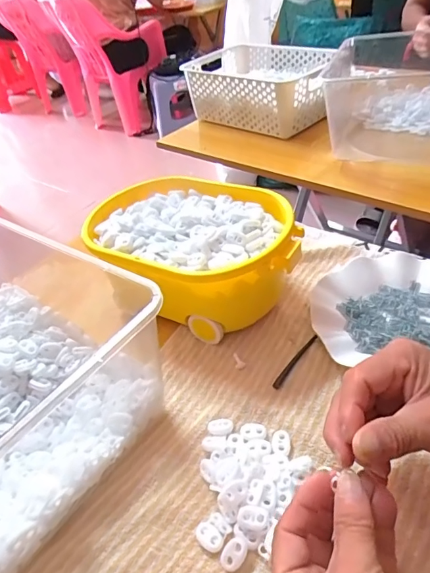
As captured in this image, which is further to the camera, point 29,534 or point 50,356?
point 50,356

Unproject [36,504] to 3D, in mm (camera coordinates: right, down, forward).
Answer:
(-132, 161, 318)

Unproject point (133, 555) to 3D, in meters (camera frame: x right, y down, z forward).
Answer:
(-0.060, 0.199, 0.317)

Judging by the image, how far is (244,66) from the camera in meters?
1.004

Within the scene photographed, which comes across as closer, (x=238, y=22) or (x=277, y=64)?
(x=277, y=64)

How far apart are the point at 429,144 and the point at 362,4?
5.380 ft

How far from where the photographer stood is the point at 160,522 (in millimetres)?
332

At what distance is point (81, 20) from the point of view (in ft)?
6.632

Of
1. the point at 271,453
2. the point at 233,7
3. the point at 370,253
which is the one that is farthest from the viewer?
the point at 233,7

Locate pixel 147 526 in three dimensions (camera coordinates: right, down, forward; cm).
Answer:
(-5.2, 18.5, 33.0)

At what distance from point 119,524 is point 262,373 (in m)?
0.181

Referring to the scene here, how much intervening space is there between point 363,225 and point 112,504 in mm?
1223

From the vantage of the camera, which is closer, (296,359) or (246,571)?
(246,571)

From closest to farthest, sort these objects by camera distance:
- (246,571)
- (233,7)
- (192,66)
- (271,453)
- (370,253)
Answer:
(246,571) → (271,453) → (370,253) → (192,66) → (233,7)

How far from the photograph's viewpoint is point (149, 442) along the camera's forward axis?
0.387 meters

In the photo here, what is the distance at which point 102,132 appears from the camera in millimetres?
2450

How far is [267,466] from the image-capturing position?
34.3cm

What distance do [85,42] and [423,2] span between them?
156.1cm

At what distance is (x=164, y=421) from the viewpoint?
1.311 feet

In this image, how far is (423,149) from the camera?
2.441 feet

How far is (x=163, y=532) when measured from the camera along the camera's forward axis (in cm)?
32.6

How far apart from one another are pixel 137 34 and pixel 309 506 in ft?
7.721

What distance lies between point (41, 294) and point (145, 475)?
229 mm
